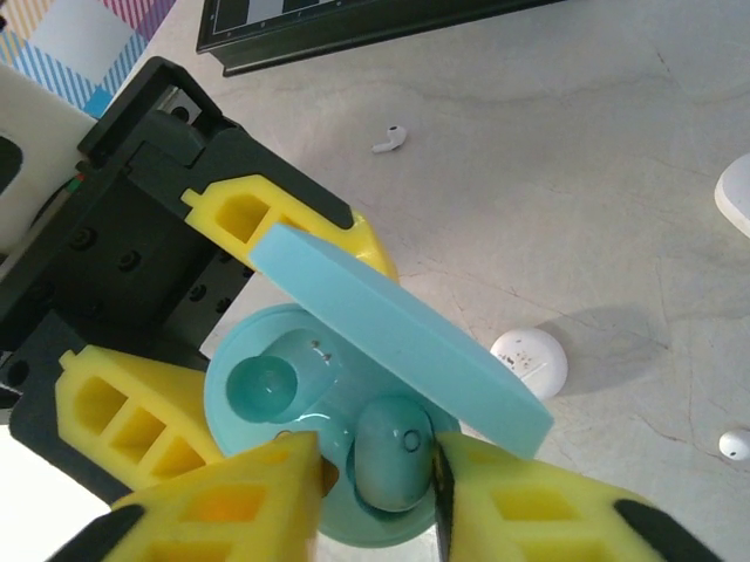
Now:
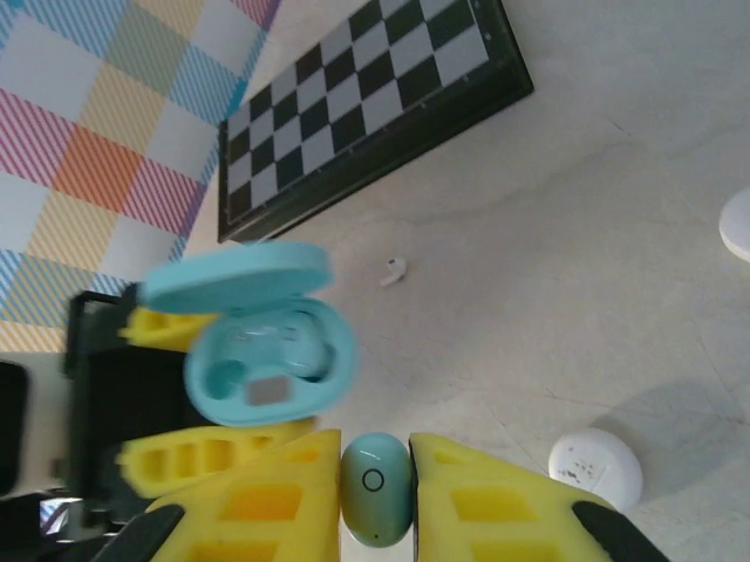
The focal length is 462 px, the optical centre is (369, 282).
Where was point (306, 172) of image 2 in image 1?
[322, 2]
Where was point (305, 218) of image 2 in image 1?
[303, 56]
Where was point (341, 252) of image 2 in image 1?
[336, 104]
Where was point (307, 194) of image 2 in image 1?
[316, 28]
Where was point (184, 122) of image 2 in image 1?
out of view
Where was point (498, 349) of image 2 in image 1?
[476, 241]
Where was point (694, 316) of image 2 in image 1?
[662, 254]
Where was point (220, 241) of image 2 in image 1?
[199, 52]
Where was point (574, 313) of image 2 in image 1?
[558, 225]
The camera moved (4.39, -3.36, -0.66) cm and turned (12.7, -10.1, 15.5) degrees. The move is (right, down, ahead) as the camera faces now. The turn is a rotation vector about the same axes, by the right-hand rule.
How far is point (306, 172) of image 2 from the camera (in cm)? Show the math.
Same point in image 1: (322, 2)
Lens distortion: small
Without the rotation = (322, 2) rotated by (-12.7, 10.1, -15.5) degrees = (351, 138)
Parallax in x = 351 − 306 = 45 px
Pixels from centre = 351 − 369 = -18 px
Depth = (focal length × move right − pixels from centre × move ahead) ÷ parallax = (462 × 4.39 − (-18) × (-0.66)) ÷ 45 = (2028.18 − 11.88) ÷ 45 = 2016.3 ÷ 45 = 44.8 cm
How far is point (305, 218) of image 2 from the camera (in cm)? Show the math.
Same point in image 1: (303, 56)
Lens distortion: small
Without the rotation = (303, 56) rotated by (-12.7, 10.1, -15.5) degrees = (346, 187)
Parallax in x = 346 − 305 = 41 px
Pixels from centre = 346 − 369 = -23 px
Depth = (focal length × move right − pixels from centre × move ahead) ÷ parallax = (462 × 4.39 − (-23) × (-0.66)) ÷ 41 = (2028.18 − 15.18) ÷ 41 = 2013 ÷ 41 = 49.1 cm
